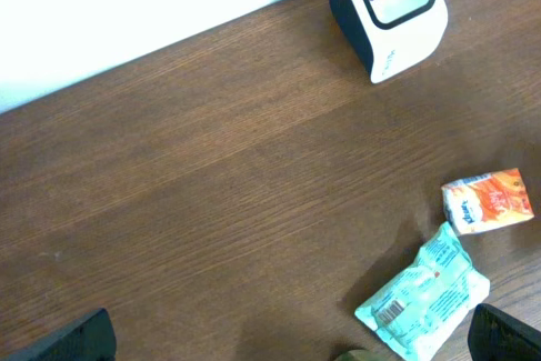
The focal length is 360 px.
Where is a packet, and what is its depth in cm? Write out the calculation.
Location: (412, 313)
Endpoints: (386, 343), (470, 259)
Size in the image = √((470 - 386)² + (343 - 259)²) = 119 px
Real size ≈ 11.2 cm
Depth = focal length · real size / size in the image = 360 · 11.2 / 119 = 33.9 cm
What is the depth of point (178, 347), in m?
0.355
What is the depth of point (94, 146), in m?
0.390
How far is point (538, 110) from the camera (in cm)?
40.9
